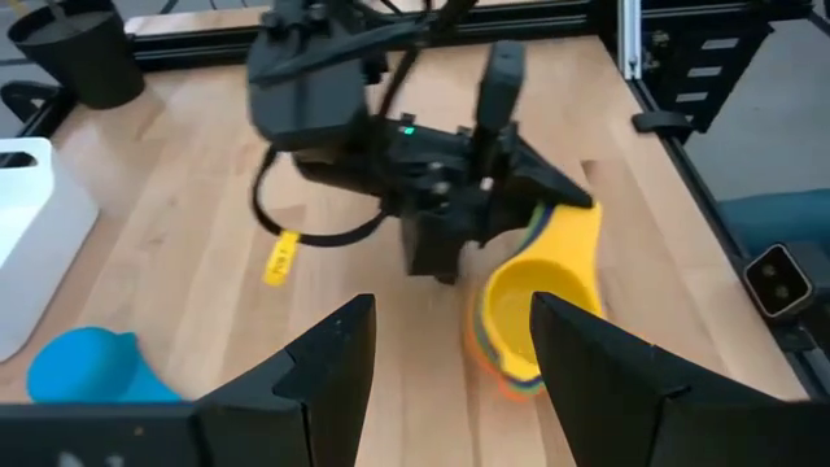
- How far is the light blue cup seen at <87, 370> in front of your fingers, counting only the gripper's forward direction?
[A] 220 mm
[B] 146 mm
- B
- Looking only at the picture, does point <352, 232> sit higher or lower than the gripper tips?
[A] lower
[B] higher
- B
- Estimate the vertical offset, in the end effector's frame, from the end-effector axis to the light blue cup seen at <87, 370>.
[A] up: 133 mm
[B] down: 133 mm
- B
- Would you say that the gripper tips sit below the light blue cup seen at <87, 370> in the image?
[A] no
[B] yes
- A
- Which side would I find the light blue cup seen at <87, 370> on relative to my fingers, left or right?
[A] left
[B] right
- A
